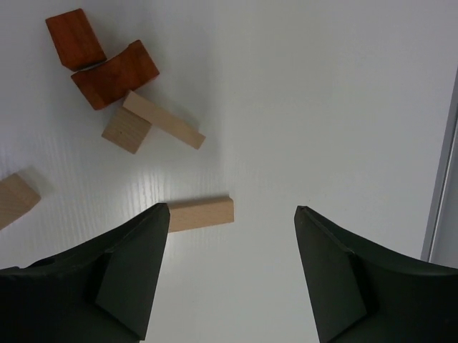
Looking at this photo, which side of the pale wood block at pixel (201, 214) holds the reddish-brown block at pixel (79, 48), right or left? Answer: left
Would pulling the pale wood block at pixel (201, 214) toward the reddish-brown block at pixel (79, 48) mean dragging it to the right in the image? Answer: no
